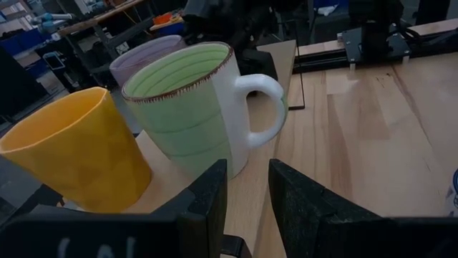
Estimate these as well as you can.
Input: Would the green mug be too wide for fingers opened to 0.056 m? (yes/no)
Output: yes
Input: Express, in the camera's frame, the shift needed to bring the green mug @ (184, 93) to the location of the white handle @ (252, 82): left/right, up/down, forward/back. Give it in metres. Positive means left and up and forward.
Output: -0.042, 0.011, 0.020
